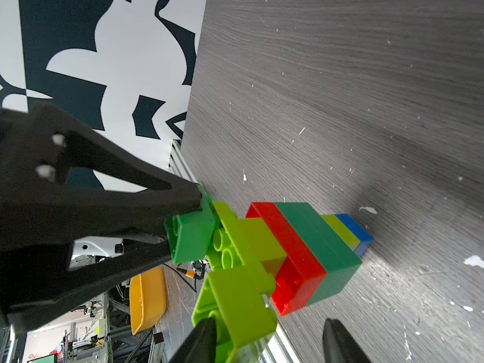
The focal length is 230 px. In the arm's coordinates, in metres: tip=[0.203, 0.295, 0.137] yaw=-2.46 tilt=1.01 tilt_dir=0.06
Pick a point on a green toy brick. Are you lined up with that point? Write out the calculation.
Green toy brick: at (189, 229)
Where the gripper would land, going straight down: (275, 330)
Error right in the picture ≈ -0.048 m
Error up in the picture ≈ 0.038 m
Picture right, in the arm's axes = (cos(yaw), sin(yaw)) = (cos(-2.46), sin(-2.46)) = (-0.777, -0.630)
Picture up, in the arm's axes = (-sin(yaw), cos(yaw)) = (0.630, -0.777)
Move = error right · picture right + error up · picture up = -0.048 · (-0.777, -0.630) + 0.038 · (0.630, -0.777) = (0.061, 0.001) m
Goal = tip + move = (0.203, 0.295) + (0.061, 0.001) = (0.264, 0.296) m
Length of the move = √(0.061² + 0.001²) = 0.061 m
Lined up (within 0.02 m)? 0.061 ≥ 0.02, so no
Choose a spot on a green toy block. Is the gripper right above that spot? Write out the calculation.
Green toy block: at (260, 237)
Where the gripper would land, going straight down: (275, 330)
Error right in the picture ≈ -0.033 m
Error up in the picture ≈ 0.032 m
Picture right, in the arm's axes = (cos(yaw), sin(yaw)) = (cos(-2.46), sin(-2.46)) = (-0.777, -0.630)
Picture up, in the arm's axes = (-sin(yaw), cos(yaw)) = (0.630, -0.777)
Move = error right · picture right + error up · picture up = -0.033 · (-0.777, -0.630) + 0.032 · (0.630, -0.777) = (0.046, -0.004) m
Goal = tip + move = (0.203, 0.295) + (0.046, -0.004) = (0.249, 0.291) m
Length of the move = √(0.046² + (-0.004)²) = 0.046 m
Lined up (within 0.02 m)? 0.046 ≥ 0.02, so no
